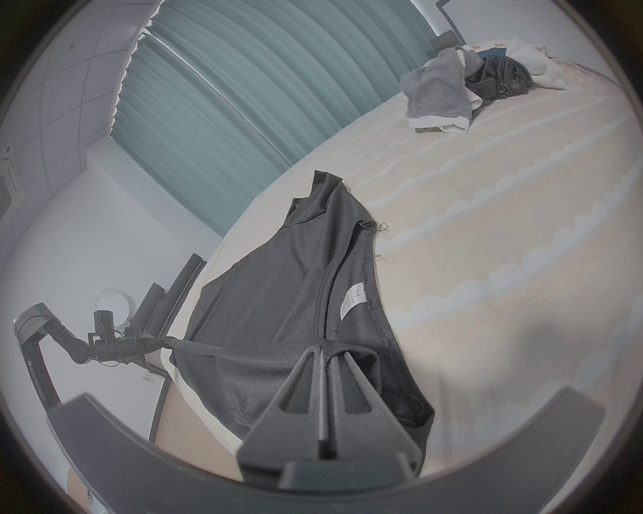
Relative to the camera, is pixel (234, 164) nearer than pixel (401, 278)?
No
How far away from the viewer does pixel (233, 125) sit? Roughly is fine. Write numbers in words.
One hundred thirty centimetres
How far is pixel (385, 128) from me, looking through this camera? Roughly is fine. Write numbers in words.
Forty-one centimetres
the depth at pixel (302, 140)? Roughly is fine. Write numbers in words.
One hundred thirty-eight centimetres
